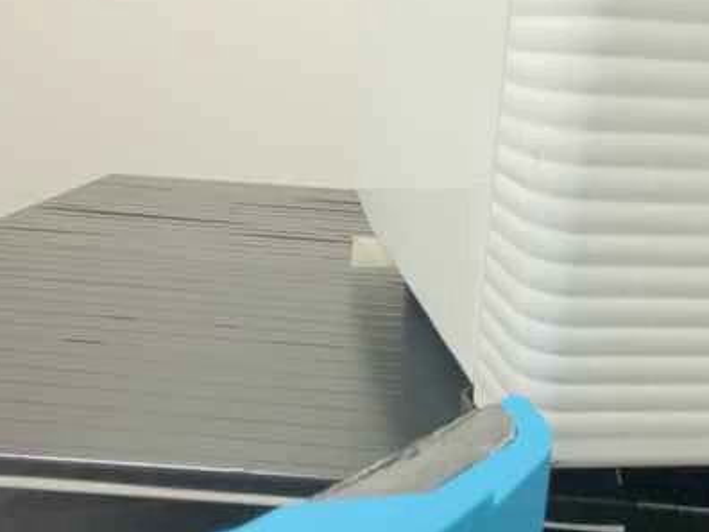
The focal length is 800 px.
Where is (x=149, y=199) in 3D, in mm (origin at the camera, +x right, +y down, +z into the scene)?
(-195, -62, 794)

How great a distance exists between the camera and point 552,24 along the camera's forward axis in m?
0.185

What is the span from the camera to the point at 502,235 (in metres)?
0.218

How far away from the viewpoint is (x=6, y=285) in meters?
0.499

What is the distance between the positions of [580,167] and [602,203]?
0.035ft

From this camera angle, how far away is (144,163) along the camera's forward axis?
947 millimetres

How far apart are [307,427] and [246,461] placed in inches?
1.46

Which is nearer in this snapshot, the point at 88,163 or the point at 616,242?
the point at 616,242

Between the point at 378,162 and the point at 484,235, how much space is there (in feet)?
0.848

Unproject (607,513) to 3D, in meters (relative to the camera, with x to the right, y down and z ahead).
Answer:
(0.086, 0.084, 0.264)

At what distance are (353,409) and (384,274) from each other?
22.0cm

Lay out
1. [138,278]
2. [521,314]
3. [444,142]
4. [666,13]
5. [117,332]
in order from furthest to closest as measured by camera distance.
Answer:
[138,278], [117,332], [444,142], [521,314], [666,13]

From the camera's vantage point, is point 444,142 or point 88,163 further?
point 88,163

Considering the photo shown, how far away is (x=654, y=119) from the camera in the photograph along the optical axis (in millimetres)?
186

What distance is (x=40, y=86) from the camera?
937 mm

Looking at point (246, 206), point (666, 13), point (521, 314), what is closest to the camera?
point (666, 13)

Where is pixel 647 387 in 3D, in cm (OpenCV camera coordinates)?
(7.9, 3.3, 21.1)

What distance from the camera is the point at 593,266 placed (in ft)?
0.649

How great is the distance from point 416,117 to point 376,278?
19.6 centimetres

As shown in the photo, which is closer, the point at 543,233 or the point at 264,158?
the point at 543,233

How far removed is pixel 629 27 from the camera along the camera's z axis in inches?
7.06

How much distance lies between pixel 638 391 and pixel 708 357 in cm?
2.1

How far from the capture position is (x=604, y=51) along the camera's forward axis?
181 millimetres
